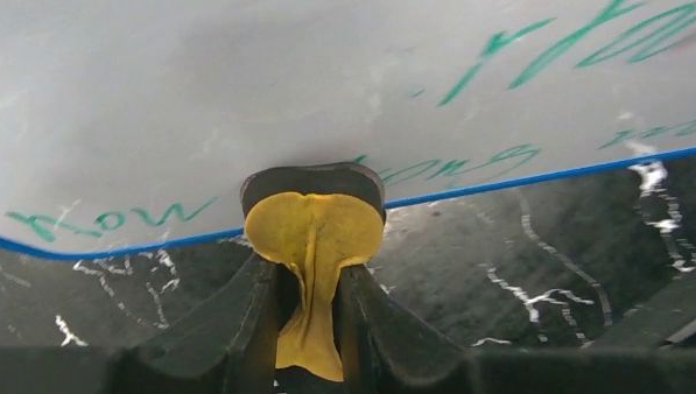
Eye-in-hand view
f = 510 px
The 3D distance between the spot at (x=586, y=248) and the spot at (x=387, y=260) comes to 3.0 inches.
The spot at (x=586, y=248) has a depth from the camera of 7.6 inches.
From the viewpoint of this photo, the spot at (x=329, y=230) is 4.7 inches away.
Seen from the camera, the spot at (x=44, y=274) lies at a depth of 7.1 inches.
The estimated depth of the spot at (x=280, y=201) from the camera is 4.5 inches.
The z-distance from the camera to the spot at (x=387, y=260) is 7.5 inches.
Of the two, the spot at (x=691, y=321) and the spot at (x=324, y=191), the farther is the spot at (x=691, y=321).
